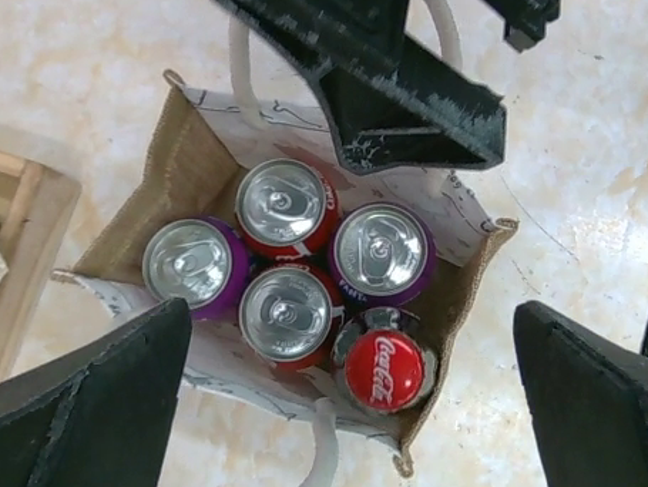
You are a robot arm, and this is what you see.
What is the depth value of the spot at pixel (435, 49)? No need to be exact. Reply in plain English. About 18 inches.
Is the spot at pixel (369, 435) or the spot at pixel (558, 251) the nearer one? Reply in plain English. That would be the spot at pixel (369, 435).
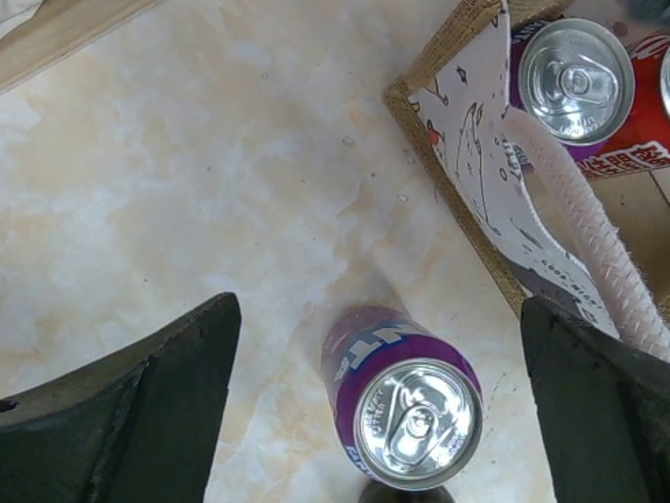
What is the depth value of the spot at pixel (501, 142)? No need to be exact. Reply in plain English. About 7 inches.
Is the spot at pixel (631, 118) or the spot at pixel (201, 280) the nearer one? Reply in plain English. That would be the spot at pixel (631, 118).
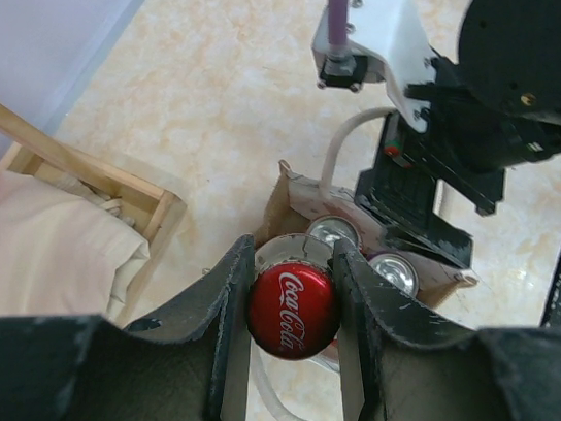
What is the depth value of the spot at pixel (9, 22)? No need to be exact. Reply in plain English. About 19 inches.
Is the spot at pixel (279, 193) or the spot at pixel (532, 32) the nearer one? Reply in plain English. That would be the spot at pixel (532, 32).
